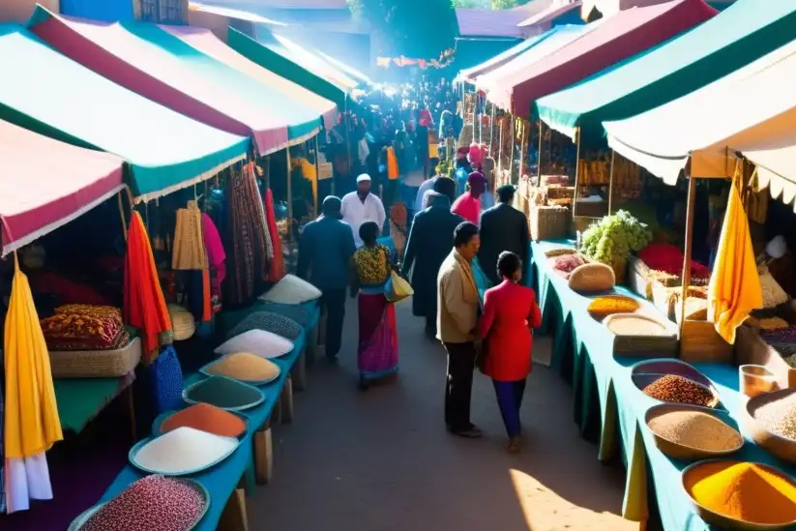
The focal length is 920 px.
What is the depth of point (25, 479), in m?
4.31
